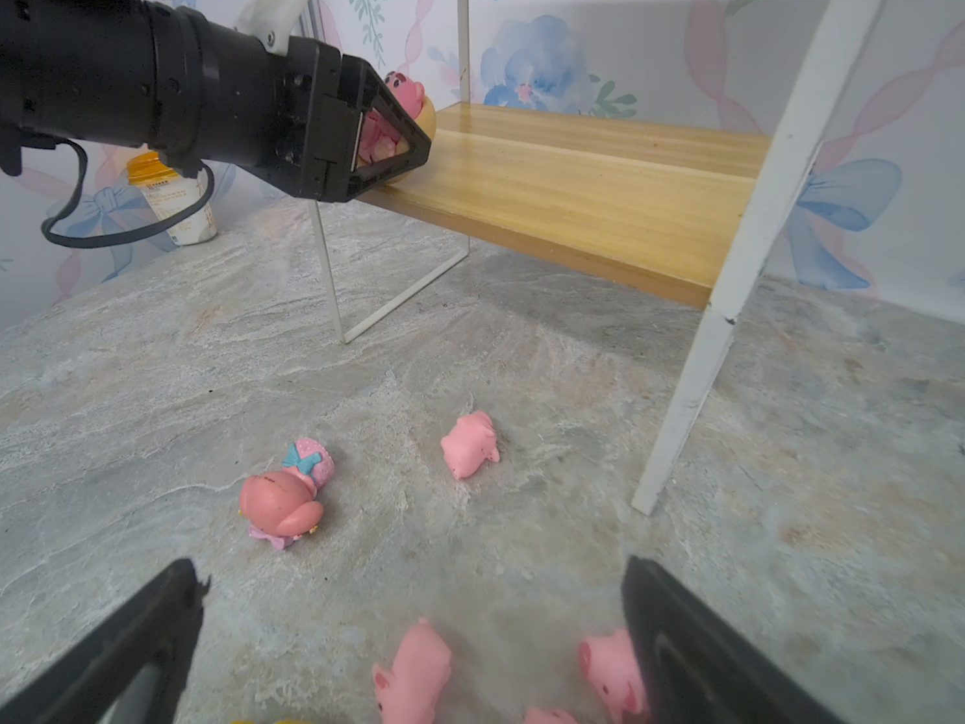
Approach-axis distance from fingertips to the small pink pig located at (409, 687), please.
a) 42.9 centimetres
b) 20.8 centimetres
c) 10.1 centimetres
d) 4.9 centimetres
d)
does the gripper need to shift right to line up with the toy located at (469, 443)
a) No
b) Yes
b)
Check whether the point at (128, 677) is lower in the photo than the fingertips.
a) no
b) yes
b)
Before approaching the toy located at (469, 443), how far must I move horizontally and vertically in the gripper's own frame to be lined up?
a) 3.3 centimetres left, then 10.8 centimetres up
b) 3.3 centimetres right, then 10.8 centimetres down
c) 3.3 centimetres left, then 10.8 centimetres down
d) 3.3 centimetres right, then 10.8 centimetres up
b)
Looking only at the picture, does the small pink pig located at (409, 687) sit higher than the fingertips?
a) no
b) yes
a)
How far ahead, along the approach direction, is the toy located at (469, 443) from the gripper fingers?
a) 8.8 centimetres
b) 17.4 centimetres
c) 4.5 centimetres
b)
